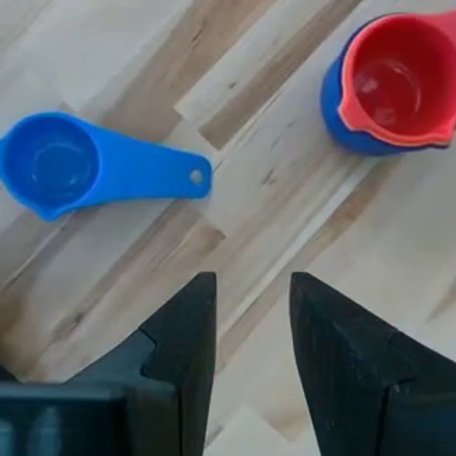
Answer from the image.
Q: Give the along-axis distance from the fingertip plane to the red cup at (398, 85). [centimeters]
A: Close to 22.7 centimeters.
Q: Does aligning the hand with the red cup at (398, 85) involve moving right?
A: yes
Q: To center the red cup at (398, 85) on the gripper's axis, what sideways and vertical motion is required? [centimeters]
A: Go 11.3 centimeters right and 3.4 centimeters up.
